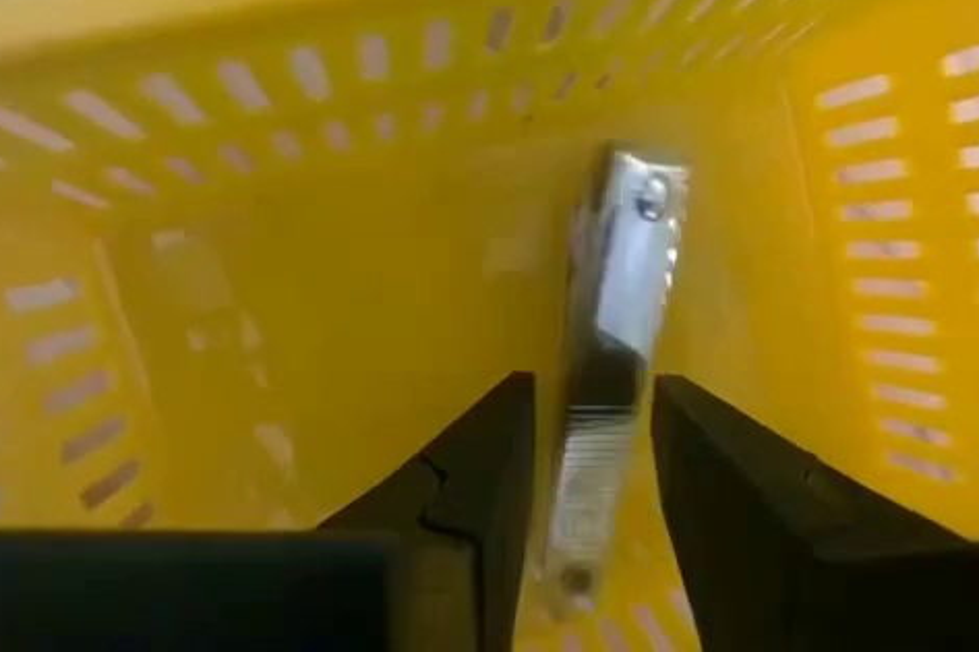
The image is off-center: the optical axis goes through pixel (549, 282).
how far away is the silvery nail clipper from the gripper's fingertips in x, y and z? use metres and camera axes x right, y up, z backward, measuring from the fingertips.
(0.000, 0.007, 0.005)

